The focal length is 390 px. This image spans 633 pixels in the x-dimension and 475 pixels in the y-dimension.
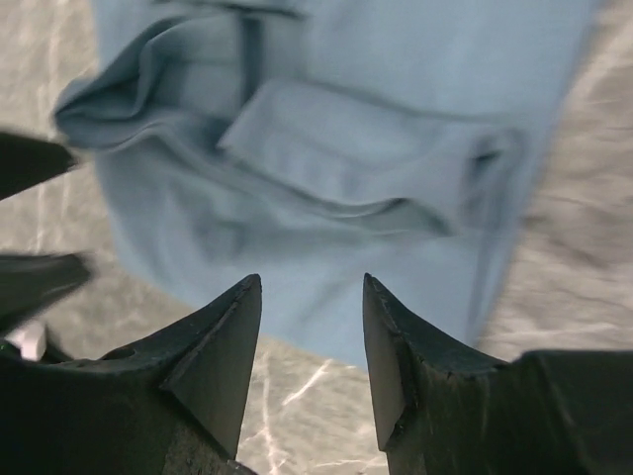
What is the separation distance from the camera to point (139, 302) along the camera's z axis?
0.339 meters

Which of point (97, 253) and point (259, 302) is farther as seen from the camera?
point (97, 253)

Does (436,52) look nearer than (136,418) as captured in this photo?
No

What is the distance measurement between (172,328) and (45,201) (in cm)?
33.8

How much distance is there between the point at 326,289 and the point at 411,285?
0.180ft

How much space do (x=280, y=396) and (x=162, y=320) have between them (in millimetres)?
122

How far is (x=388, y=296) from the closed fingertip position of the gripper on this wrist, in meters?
0.040

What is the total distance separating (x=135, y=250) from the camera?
31.0 centimetres

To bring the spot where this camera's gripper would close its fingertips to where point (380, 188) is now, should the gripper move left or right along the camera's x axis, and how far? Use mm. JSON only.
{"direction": "right", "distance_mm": 32}

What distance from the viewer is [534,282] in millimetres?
190

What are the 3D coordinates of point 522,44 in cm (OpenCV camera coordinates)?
(8.2, -7.9, 15.9)

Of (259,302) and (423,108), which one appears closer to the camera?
(259,302)

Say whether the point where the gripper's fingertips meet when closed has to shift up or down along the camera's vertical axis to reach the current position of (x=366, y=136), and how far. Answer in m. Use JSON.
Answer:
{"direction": "up", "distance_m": 0.068}

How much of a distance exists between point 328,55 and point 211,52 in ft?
0.243

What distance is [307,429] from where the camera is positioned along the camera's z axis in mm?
304

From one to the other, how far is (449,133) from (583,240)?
0.255 feet

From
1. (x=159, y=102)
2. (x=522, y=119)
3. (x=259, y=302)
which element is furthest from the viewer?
(x=159, y=102)

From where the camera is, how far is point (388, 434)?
88 mm

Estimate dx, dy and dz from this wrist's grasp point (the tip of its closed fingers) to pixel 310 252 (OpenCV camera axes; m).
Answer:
(-0.004, -0.008, 0.092)

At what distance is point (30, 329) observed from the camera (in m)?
0.422

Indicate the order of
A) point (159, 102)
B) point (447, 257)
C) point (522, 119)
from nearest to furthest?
point (522, 119) < point (447, 257) < point (159, 102)

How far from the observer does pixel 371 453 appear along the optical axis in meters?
0.282

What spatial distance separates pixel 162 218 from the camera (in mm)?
284

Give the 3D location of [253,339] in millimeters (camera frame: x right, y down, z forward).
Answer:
(-24, 36, 134)

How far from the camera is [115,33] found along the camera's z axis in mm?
246

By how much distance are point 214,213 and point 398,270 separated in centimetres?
12.8

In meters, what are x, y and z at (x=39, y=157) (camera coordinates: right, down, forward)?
(-0.151, -0.041, 0.203)
